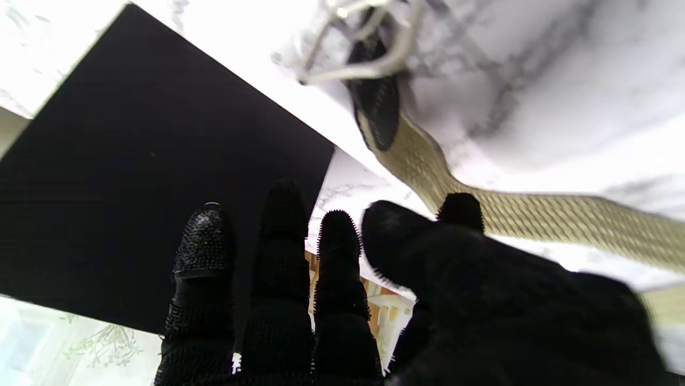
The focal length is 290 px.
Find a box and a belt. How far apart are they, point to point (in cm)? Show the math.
Box: at (134, 160), depth: about 14.0 cm
Belt: at (535, 214), depth: about 18.5 cm
Difference in the image plane: about 22.6 cm
Depth difference = 18.5 - 14.0 = 4.5 cm
Straight-line distance = sqrt(difference in the image plane^2 + depth difference^2) = sqrt(22.6^2 + 4.5^2) = 23.0 cm
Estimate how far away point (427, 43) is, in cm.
12.2
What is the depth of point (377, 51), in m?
0.125
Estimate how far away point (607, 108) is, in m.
0.123
